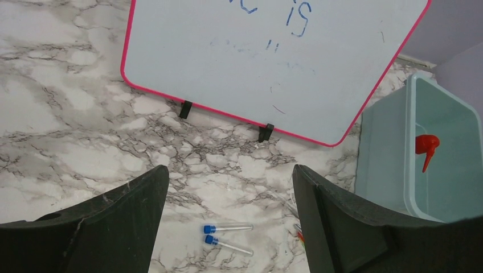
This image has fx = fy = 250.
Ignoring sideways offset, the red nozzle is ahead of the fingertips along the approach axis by 19.9 centimetres.
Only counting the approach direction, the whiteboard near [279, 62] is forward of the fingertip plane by 27.0 centimetres.
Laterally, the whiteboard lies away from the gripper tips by 6.7 centimetres right.
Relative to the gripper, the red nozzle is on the right.
